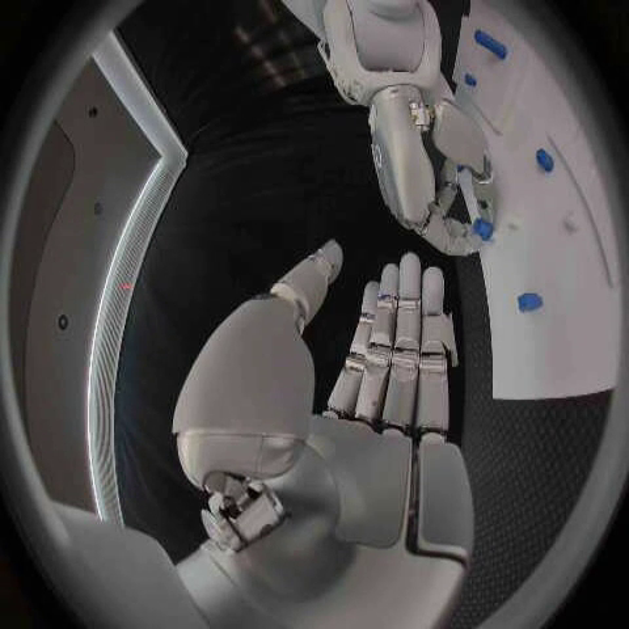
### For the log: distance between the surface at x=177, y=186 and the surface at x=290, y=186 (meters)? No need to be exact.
1.12 m or so.

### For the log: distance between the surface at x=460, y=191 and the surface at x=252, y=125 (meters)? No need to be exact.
1.60 m or so.

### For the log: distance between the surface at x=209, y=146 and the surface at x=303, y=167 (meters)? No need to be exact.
1.11 m or so.

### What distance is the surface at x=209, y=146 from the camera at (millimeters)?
The surface at x=209, y=146 sits about 1107 mm away.

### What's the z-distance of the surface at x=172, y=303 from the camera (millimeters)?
Close to 653 mm.

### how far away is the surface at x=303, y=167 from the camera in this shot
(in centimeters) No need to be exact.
That's 76 cm.

